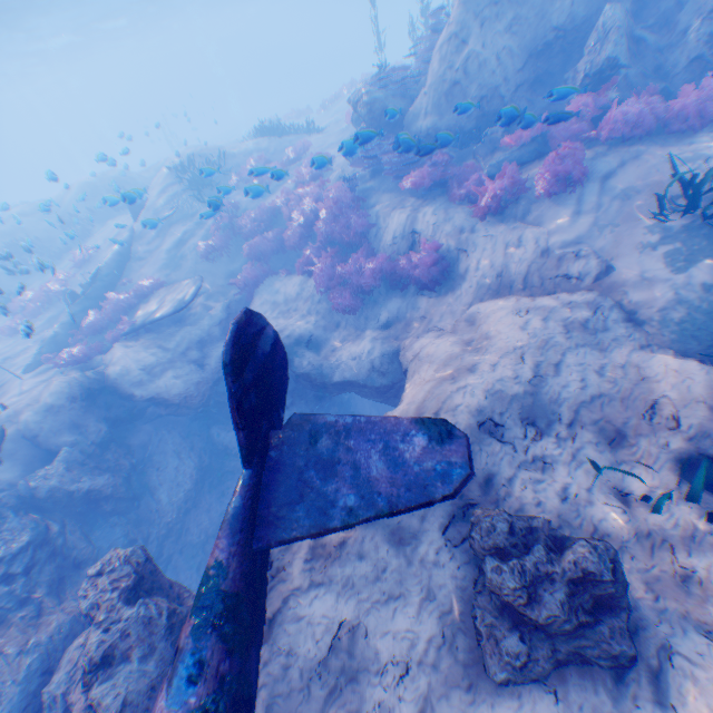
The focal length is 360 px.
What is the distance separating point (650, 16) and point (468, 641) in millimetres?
15867

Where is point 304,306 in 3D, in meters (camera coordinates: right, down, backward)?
(-1.78, -1.70, -12.22)

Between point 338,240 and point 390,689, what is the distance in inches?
463

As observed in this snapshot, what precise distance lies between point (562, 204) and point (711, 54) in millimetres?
5657

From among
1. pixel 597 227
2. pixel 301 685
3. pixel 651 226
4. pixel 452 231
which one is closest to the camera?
pixel 301 685

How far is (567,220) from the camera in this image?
8078mm

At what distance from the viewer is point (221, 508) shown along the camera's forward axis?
1310 centimetres

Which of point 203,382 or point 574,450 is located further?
point 203,382

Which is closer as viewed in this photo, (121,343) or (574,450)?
(574,450)

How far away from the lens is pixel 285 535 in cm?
393

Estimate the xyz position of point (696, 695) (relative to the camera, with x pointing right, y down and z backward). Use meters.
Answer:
(2.98, 2.97, -3.12)

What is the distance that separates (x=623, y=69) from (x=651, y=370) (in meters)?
8.98

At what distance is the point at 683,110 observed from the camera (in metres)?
8.09

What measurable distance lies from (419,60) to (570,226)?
982 cm

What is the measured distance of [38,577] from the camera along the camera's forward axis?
23.1 feet

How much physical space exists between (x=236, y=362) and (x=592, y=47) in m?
12.7

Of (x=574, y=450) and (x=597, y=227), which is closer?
(x=574, y=450)

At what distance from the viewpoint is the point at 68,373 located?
37.9ft

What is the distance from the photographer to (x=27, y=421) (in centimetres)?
981

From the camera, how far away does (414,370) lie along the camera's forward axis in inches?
298

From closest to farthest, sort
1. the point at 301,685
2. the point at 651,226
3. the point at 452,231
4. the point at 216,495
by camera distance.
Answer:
the point at 301,685, the point at 651,226, the point at 452,231, the point at 216,495

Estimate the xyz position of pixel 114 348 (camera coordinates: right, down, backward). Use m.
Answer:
(-8.19, -0.28, -12.05)

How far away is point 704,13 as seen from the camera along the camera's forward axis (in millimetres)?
8609
